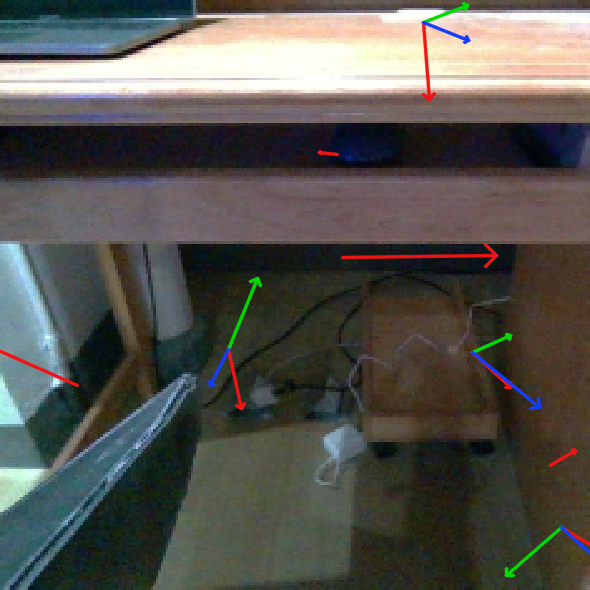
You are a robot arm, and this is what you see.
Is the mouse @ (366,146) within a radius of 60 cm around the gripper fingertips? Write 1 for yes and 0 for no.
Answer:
1
